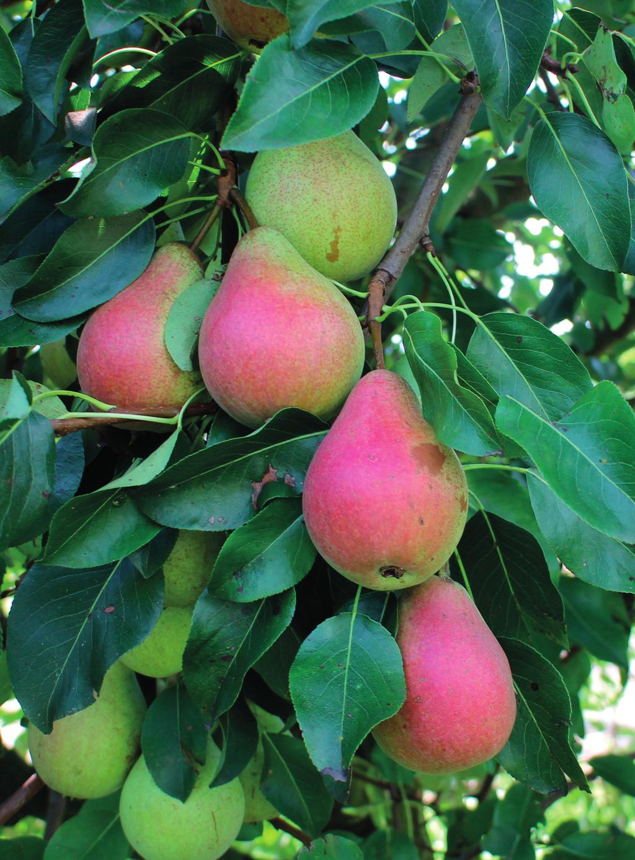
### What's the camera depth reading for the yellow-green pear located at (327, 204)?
558 mm.

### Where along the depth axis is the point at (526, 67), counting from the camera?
521 mm.

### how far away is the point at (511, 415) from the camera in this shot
472 mm.

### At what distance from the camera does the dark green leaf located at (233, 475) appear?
513 mm.

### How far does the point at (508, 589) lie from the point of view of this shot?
582 mm.

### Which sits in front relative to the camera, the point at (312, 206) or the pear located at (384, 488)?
The pear located at (384, 488).

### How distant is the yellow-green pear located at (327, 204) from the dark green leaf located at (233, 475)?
139 mm.

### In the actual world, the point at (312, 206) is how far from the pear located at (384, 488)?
160 mm.

